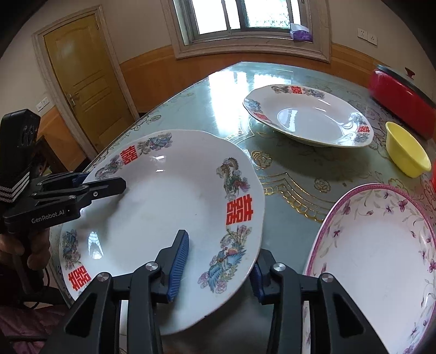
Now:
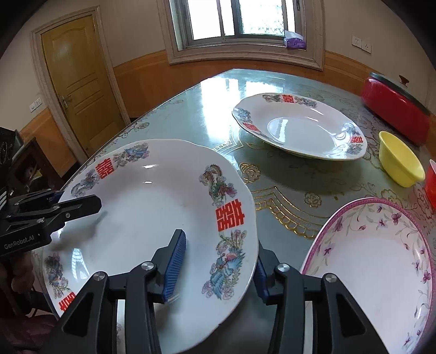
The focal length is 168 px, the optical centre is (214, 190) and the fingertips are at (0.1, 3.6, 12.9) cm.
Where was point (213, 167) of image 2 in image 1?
[231, 160]
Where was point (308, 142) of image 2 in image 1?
[317, 131]
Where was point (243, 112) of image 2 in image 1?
[253, 102]
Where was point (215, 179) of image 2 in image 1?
[231, 172]
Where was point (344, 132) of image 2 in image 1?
[352, 121]
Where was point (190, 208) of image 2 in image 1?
[206, 198]
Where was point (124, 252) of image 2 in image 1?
[139, 236]
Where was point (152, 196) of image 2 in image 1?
[170, 185]
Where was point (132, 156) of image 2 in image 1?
[156, 144]
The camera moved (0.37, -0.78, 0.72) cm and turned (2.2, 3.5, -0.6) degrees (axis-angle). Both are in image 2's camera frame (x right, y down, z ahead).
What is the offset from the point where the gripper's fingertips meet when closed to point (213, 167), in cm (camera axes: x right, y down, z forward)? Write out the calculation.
Same point in image 1: (231, 160)
Lens distortion: small
Without the rotation = (231, 160) rotated by (-2.2, -3.5, 0.6) degrees = (221, 167)
Disparity in x = 221 - 213 = 8 px, too small to triangulate
Depth by eye ~ 13.8 cm
Right of the camera = (x - centre x) * depth / focal length = (213 - 214) * 13.8 / 168 = -0.1 cm
Down from the camera = (y - centre y) * depth / focal length = (167 - 190) * 13.8 / 168 = -1.9 cm
Offset = (right, down, depth) - fingertips = (-0.1, -1.9, 13.8) - (0.1, 3.6, 12.9) = (-0.2, -5.5, 0.9) cm
Between the fingers? no
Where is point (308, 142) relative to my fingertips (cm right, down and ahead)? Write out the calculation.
Same point in image 1: (317, 131)
Lens distortion: too large to triangulate
Depth by eye ~ 20.1 cm
Right of the camera ~ 13.2 cm
Down from the camera ~ -6.7 cm
Offset = (right, down, depth) - fingertips = (13.2, -6.7, 20.1) - (0.1, 3.6, 12.9) = (13.1, -10.3, 7.2) cm
Between the fingers? no
